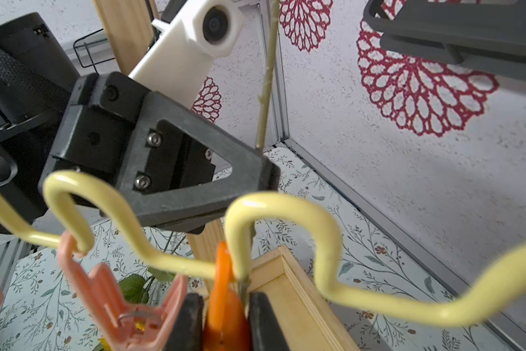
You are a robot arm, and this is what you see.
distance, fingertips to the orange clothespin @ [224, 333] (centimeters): 1.8
